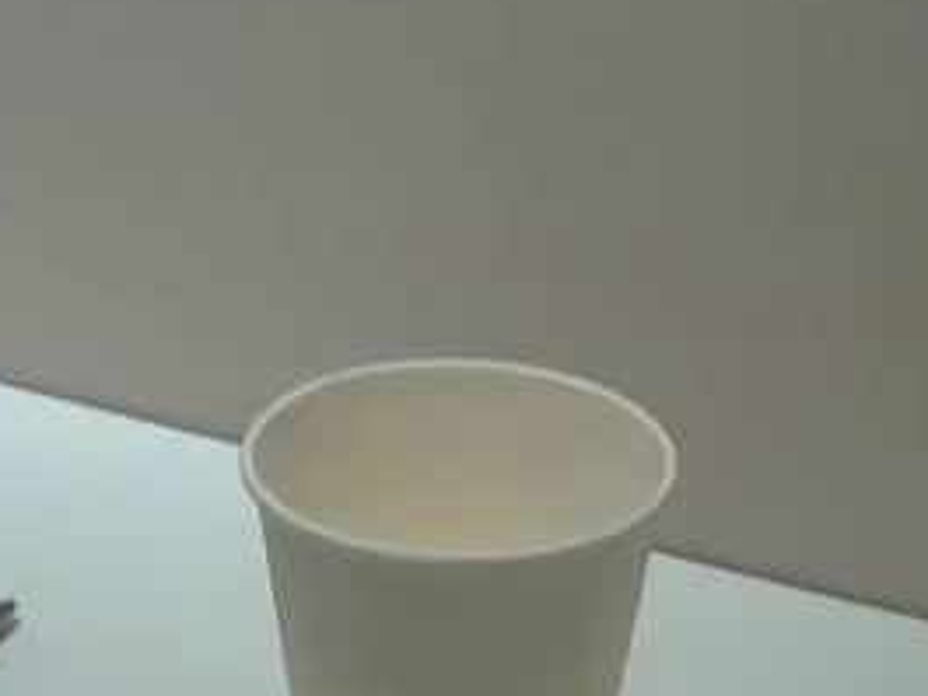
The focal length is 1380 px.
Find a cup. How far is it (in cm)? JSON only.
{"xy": [456, 508], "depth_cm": 33.9}
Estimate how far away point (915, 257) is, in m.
0.419
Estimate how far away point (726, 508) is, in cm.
48.0
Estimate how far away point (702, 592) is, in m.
0.477
